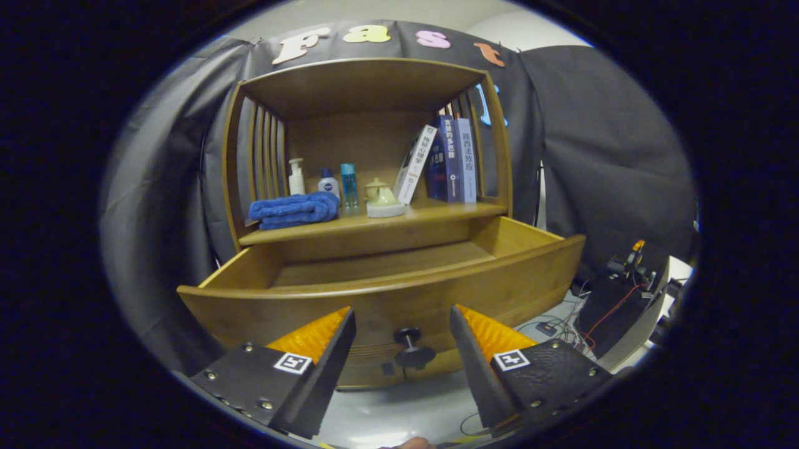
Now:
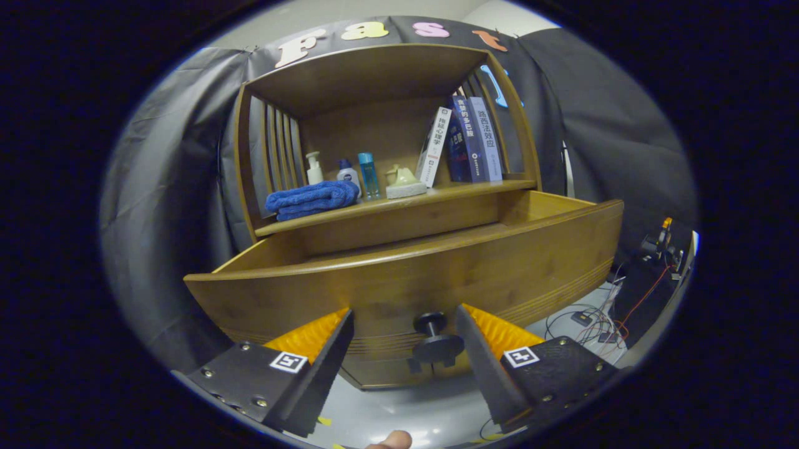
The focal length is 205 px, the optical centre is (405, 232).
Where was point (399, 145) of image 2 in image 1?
[381, 157]
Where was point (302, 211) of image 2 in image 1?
[285, 222]
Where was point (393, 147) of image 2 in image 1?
[375, 159]
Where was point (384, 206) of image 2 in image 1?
[365, 226]
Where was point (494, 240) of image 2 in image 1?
[464, 275]
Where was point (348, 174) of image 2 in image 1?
[328, 183]
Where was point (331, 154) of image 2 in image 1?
[314, 161]
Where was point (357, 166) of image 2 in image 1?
[339, 176]
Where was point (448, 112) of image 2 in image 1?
[433, 131]
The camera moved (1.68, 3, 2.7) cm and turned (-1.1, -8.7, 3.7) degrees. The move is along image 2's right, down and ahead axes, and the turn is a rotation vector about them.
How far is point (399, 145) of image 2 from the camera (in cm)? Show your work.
Same point in image 1: (381, 157)
Lens distortion: too large to triangulate
Depth by eye ≈ 61.5 cm
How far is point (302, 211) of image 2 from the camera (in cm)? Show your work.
Same point in image 1: (285, 222)
Lens distortion: too large to triangulate
Depth by eye ≈ 35.6 cm
